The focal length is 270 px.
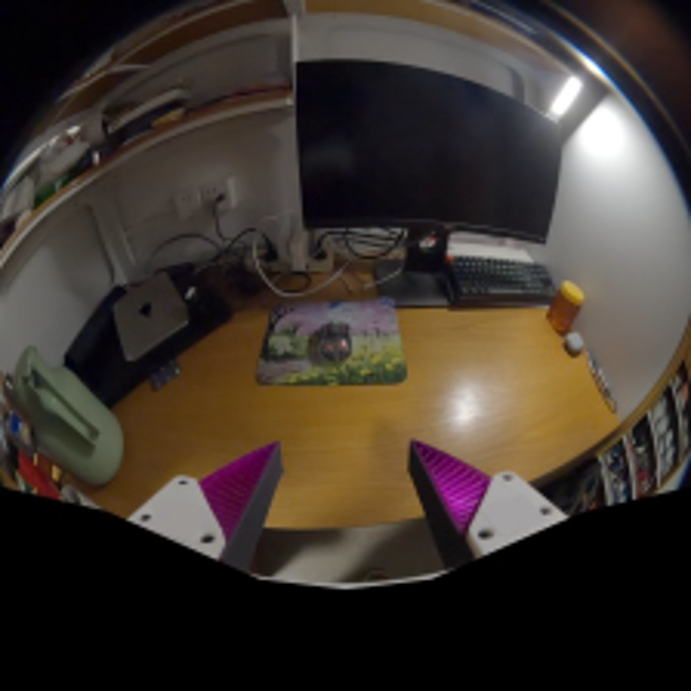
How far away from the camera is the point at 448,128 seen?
12.53 inches

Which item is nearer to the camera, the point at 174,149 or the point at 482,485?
the point at 482,485

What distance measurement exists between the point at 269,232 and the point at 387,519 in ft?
2.372

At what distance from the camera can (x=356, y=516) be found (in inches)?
12.10

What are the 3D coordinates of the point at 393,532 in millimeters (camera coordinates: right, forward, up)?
(195, 902, -774)

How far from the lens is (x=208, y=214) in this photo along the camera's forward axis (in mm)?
624

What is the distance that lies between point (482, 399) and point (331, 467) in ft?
0.924

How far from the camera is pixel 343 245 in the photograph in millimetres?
712

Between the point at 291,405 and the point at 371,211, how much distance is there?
36.1 centimetres

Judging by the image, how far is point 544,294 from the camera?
571 mm

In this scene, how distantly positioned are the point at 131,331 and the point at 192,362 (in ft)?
0.627

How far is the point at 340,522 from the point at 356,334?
1.116ft

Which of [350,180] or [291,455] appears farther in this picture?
[350,180]

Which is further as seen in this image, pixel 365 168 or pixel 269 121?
pixel 269 121

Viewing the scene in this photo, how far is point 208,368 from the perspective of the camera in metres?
0.470

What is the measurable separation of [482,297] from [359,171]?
389mm

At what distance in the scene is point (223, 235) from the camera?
26.82 inches

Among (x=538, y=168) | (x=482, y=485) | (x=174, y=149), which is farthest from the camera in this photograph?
(x=174, y=149)

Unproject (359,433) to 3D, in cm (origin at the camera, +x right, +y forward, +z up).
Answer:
(2.0, 39.2, -13.4)

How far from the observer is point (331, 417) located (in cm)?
41.0

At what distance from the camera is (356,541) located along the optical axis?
34.57 inches

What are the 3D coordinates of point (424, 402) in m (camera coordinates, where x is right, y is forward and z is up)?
(0.129, 0.427, -0.096)

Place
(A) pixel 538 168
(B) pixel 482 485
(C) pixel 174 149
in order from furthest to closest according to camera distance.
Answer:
(C) pixel 174 149
(A) pixel 538 168
(B) pixel 482 485
